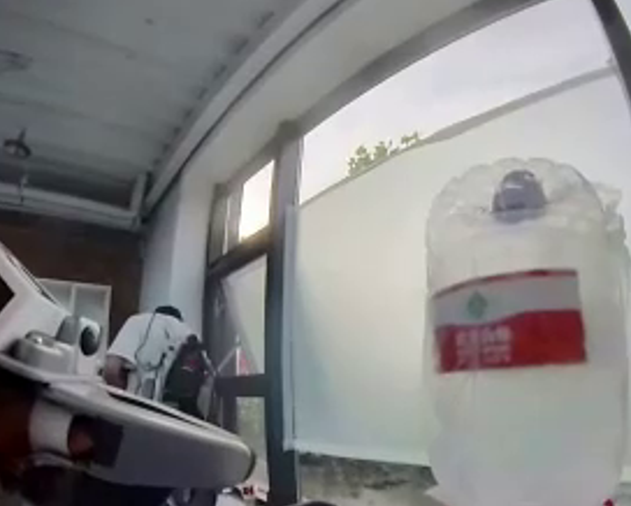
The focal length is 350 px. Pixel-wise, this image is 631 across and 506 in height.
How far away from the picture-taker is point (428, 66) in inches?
60.38

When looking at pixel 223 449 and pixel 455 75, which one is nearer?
pixel 223 449

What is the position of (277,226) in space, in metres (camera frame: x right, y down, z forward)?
(-0.204, -0.143, 1.974)

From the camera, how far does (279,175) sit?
2.067m

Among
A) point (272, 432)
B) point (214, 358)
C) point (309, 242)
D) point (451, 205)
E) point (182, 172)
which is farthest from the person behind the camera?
point (182, 172)

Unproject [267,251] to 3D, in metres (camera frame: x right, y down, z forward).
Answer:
(-0.254, -0.009, 1.969)

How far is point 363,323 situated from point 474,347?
3.571 ft

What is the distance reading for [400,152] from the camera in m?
1.494

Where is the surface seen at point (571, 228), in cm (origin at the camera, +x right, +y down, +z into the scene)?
(26.3, -4.1, 31.3)

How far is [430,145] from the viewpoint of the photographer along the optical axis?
137.0cm

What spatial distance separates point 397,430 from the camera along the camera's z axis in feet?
3.715

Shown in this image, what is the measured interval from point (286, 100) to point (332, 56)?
0.402 meters

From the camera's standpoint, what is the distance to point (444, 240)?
0.409m

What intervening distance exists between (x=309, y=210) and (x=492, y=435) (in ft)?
5.532

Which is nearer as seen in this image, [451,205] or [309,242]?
[451,205]

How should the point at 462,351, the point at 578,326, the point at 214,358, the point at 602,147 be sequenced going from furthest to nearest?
1. the point at 214,358
2. the point at 602,147
3. the point at 462,351
4. the point at 578,326

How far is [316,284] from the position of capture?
1702mm

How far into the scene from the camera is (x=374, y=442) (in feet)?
3.946

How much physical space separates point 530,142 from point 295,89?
4.352ft

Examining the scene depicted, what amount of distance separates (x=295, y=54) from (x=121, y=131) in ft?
5.369

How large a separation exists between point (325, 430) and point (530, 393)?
134.1cm

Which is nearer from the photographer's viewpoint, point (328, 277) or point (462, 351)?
point (462, 351)

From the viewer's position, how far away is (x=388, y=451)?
1.129 m
